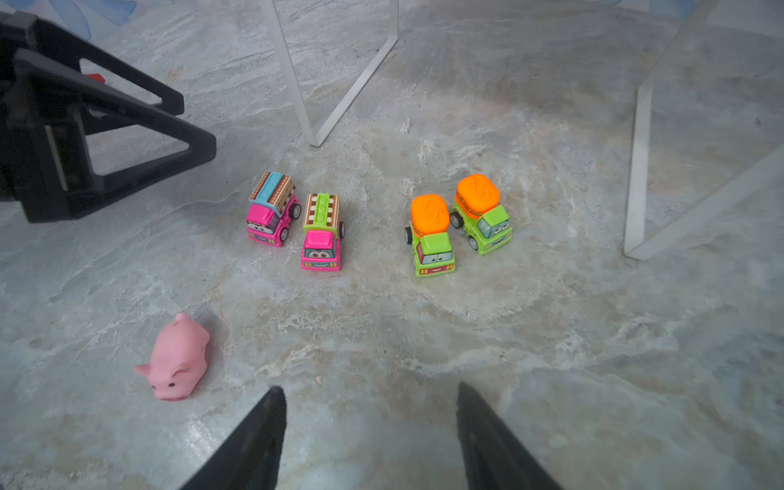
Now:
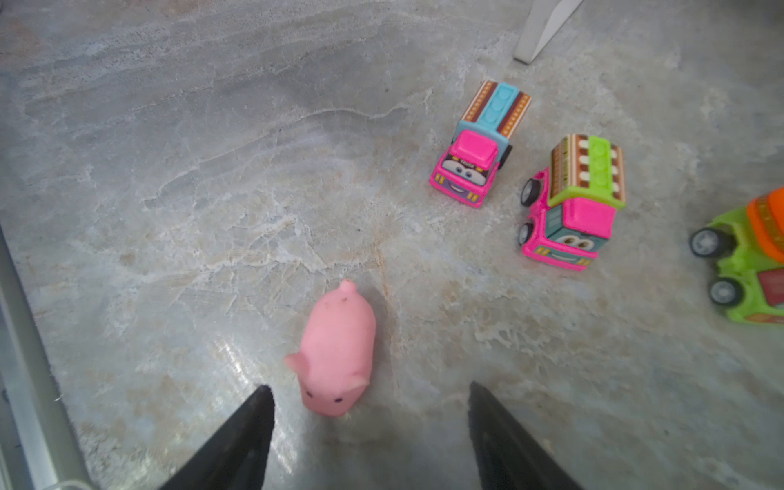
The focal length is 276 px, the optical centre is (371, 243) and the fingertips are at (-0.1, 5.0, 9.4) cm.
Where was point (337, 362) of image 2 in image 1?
[167, 362]
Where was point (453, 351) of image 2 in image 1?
[263, 340]
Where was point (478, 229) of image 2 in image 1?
[282, 260]
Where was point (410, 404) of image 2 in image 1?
[235, 381]
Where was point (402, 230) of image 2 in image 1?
[234, 273]
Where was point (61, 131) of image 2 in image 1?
out of view
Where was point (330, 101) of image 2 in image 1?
[188, 198]
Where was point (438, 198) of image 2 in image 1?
[258, 246]
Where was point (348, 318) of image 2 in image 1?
[177, 334]
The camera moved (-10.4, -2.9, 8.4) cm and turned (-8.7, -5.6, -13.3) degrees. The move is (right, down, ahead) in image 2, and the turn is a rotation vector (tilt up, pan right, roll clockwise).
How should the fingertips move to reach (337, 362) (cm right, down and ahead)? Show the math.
Same point in image 1: (167, 362)
Lens distortion: small
With the camera's turn undone = (167, 362) rotated by (8.7, 5.6, 13.3) degrees = (198, 268)
Parallax in x = 198 - 337 = -139 px
Pixels from centre = 198 - 371 = -173 px
Depth = (focal length * move right - pixels from centre * move ahead) / parallax = (276 * (-10.4) - (-173) * 8.4) / (-139) = (-2870.4 - (-1453.2)) / (-139) = -1417.2 / (-139) = 10.2 cm
Right of the camera ≈ -1.3 cm
Down from the camera ≈ 4.1 cm
From the fingertips = (right, down, depth) - fingertips = (-1.3, 4.1, 10.2) - (-0.1, 5.0, 9.4) = (-1.2, -0.9, 0.8) cm
If I closed now, would that point be between the fingertips? maybe
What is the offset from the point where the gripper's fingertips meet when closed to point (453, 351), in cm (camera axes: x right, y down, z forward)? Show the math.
Same point in image 1: (263, 340)
Lens distortion: small
With the camera's turn undone = (263, 340) rotated by (8.7, 5.6, 13.3) degrees = (283, 271)
Parallax in x = 283 - 453 = -170 px
Pixels from centre = 283 - 371 = -88 px
Depth = (focal length * move right - pixels from centre * move ahead) / parallax = (276 * (-10.4) - (-88) * 8.4) / (-170) = (-2870.4 - (-739.2)) / (-170) = -2131.2 / (-170) = 12.5 cm
Right of the camera ≈ 3.7 cm
Down from the camera ≈ 4.6 cm
From the fingertips = (right, down, depth) - fingertips = (3.7, 4.6, 12.5) - (-0.1, 5.0, 9.4) = (3.8, -0.4, 3.1) cm
If I closed now, would that point be between the fingertips? no
